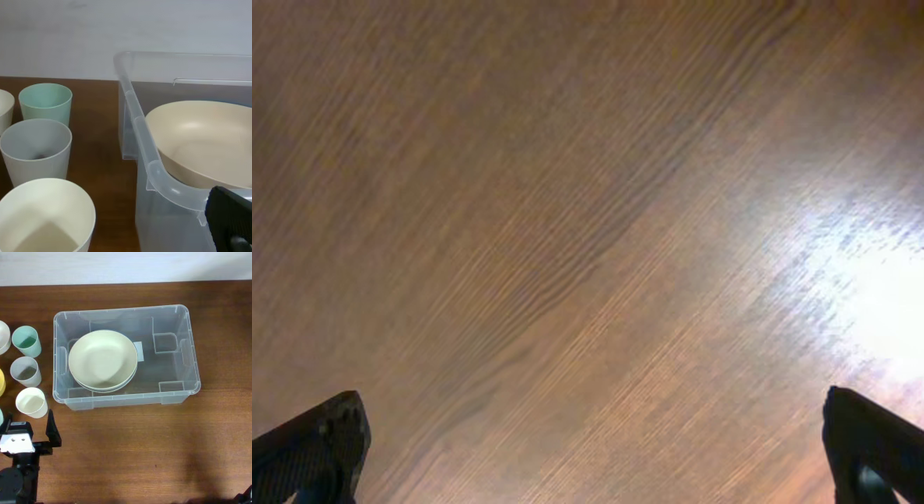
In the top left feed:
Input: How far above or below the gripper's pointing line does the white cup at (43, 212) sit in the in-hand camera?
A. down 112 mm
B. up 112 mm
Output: A.
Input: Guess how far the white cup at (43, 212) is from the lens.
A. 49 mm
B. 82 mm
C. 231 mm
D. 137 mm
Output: C.
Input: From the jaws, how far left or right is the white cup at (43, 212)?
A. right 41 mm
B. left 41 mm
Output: B.
